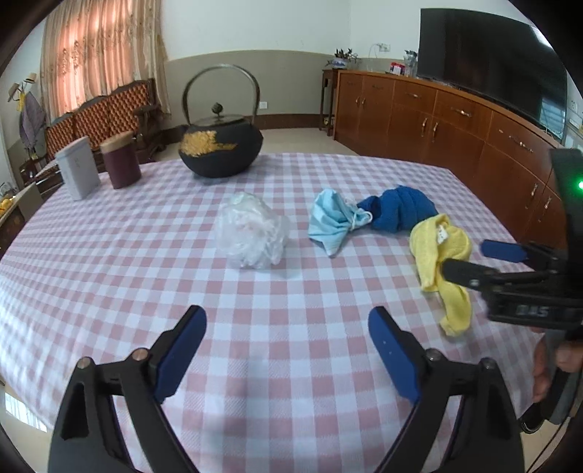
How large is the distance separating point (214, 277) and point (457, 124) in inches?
51.41

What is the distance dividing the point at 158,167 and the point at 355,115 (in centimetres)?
177.4

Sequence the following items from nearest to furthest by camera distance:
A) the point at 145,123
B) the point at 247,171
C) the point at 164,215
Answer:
the point at 164,215, the point at 247,171, the point at 145,123

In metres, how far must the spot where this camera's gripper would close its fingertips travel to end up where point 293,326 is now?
0.04

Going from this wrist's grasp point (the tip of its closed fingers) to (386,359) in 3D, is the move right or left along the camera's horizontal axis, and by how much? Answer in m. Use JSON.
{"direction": "right", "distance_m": 0.048}

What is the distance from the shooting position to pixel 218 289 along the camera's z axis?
0.618 feet

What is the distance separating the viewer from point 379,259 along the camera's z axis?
8.50 inches

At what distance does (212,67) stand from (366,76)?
1669 mm

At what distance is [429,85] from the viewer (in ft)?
2.69

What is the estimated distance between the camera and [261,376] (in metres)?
0.13

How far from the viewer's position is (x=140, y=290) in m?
0.18

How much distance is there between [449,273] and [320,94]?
2.70m

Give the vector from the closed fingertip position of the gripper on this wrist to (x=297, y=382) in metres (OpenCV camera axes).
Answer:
(0.009, 0.056, 0.000)

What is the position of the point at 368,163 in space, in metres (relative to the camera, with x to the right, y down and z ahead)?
(0.173, -0.175, 0.413)

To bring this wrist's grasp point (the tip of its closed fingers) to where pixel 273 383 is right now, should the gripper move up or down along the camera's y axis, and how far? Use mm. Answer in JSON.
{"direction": "down", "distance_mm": 56}

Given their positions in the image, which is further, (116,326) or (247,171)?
(247,171)

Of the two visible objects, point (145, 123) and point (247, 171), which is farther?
point (145, 123)

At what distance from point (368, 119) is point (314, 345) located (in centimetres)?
183.0

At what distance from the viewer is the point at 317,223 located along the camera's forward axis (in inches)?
8.98

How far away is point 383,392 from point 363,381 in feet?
0.06

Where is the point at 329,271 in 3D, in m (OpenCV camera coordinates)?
(0.042, 0.022, 0.205)

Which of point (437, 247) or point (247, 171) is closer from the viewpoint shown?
point (437, 247)

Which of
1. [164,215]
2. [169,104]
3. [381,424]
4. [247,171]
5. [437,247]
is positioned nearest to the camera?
[381,424]

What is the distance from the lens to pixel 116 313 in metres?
0.16

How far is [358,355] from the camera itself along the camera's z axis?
0.14 metres

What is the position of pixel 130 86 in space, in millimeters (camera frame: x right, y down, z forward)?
(-1547, -1619, 1368)

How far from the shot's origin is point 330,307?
17.6cm
